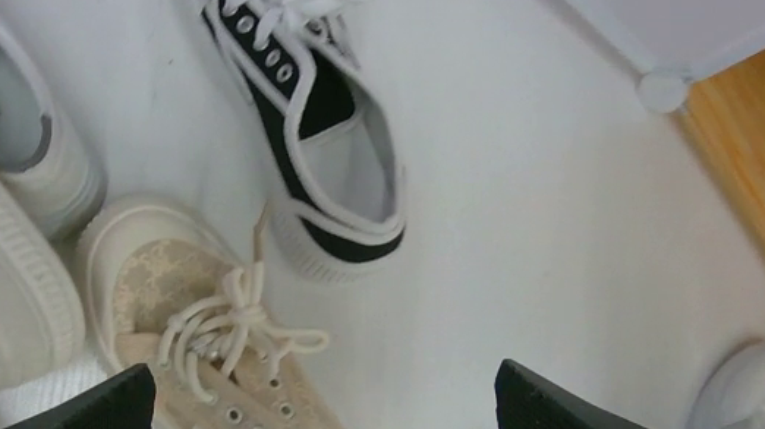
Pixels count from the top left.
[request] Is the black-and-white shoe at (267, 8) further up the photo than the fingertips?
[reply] yes
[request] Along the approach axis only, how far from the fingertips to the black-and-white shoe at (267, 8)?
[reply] about 24.4 cm
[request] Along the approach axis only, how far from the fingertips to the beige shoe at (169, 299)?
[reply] about 11.9 cm
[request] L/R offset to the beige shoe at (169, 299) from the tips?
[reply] 8.3 cm to the left
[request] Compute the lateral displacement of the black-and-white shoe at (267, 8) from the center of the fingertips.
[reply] 3.0 cm to the left
